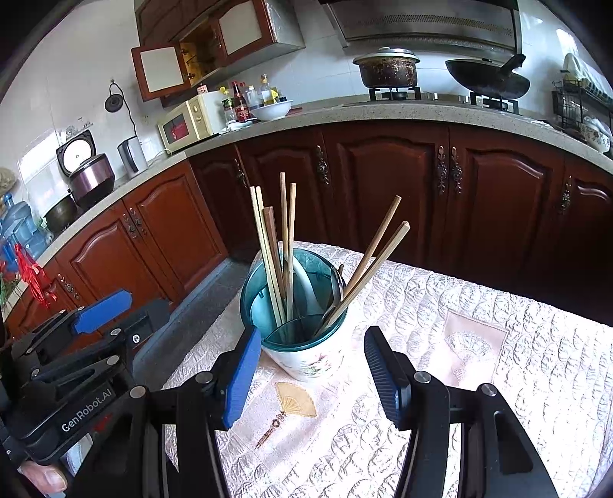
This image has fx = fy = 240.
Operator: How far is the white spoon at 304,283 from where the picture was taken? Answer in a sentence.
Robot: I'd say 29.5 centimetres.
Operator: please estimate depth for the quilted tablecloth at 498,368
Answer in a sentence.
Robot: The depth is 22.6 centimetres.
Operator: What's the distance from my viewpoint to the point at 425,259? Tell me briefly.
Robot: 81.2 centimetres from the camera.
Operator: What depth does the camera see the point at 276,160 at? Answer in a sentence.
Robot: It's 83.2 centimetres away.
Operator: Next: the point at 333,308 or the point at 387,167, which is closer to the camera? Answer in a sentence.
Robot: The point at 333,308 is nearer.
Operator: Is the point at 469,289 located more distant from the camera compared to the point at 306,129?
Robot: no
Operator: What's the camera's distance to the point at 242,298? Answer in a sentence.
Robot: I'd say 26.4 centimetres.
